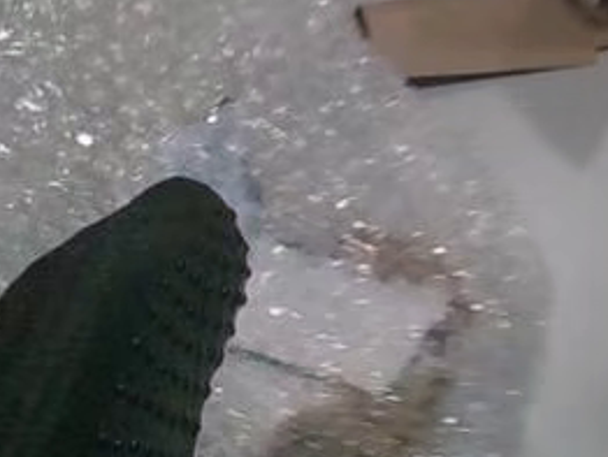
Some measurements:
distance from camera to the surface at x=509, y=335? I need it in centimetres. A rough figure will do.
22 cm
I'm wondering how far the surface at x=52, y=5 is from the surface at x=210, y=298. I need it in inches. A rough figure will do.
6 in
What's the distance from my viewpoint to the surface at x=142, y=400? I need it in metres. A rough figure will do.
0.08 m
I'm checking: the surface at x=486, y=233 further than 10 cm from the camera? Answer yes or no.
yes
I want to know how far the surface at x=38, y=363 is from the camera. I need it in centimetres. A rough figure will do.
7 cm
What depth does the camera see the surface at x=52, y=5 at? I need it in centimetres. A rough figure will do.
23 cm
